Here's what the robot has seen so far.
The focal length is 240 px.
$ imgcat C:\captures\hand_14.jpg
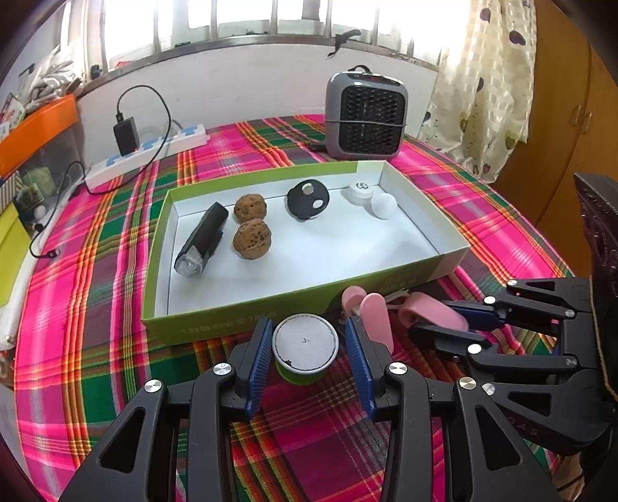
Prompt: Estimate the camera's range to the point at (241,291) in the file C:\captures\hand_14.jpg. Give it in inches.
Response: About 6.6 inches.

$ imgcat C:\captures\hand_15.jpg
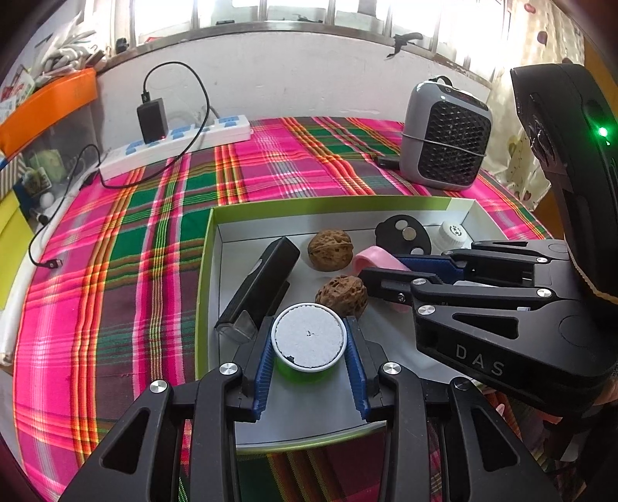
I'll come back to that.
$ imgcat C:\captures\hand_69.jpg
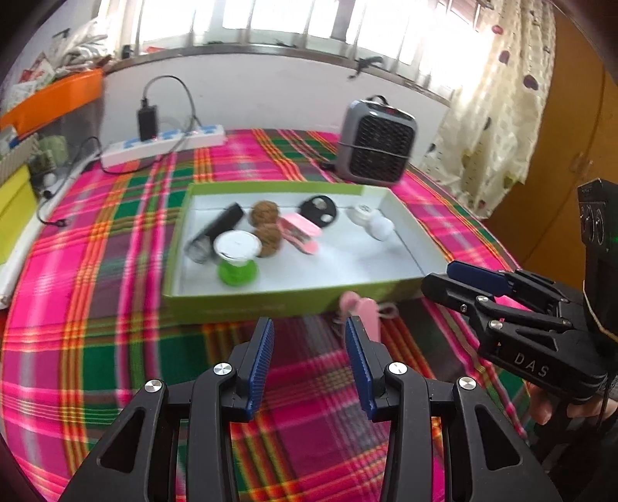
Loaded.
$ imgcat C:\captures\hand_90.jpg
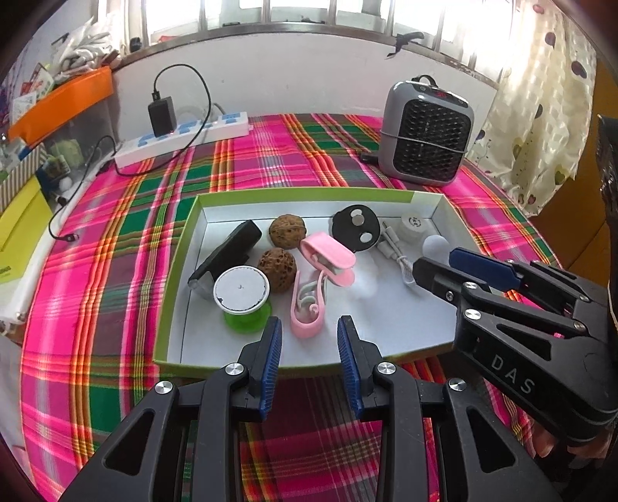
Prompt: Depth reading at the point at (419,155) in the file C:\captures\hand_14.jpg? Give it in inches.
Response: About 14.9 inches.

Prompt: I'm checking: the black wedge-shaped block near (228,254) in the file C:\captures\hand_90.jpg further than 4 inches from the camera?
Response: Yes.

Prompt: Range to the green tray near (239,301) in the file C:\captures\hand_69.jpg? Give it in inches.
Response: About 5.8 inches.

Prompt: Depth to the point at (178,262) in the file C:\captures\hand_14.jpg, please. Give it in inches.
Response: About 6.2 inches.

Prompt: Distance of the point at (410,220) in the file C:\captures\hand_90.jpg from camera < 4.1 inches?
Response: No.

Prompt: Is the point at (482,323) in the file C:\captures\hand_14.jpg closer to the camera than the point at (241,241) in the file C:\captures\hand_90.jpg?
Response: Yes.

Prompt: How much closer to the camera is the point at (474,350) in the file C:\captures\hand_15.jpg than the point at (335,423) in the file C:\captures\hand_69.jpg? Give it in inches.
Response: 2.6 inches.

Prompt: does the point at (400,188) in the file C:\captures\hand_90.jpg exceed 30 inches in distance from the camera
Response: No.

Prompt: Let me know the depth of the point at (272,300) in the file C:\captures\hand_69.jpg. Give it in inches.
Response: About 6.1 inches.

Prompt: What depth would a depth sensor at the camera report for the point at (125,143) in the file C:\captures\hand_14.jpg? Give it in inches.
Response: About 11.5 inches.

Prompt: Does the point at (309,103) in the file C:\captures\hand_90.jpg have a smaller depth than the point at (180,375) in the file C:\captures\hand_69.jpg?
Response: No.

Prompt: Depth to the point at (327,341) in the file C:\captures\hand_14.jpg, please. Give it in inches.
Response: About 4.5 inches.

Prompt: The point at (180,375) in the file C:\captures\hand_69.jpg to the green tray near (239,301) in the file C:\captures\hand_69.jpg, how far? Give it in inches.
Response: About 2.7 inches.

